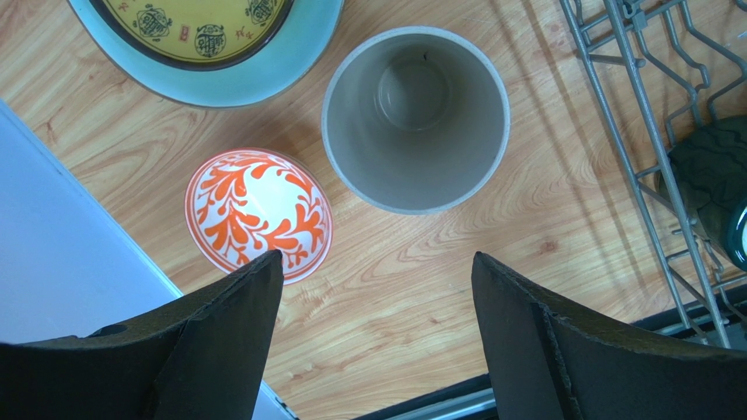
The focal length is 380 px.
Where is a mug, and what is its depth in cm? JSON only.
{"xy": [714, 171], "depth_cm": 26.1}
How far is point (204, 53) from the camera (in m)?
0.259
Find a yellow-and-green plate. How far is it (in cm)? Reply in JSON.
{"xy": [210, 35], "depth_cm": 25.9}
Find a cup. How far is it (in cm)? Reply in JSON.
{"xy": [416, 114], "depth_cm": 29.8}
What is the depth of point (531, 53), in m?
0.274
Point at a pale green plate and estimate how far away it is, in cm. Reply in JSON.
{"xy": [263, 77], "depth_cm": 25.8}
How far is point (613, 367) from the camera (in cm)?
5.9
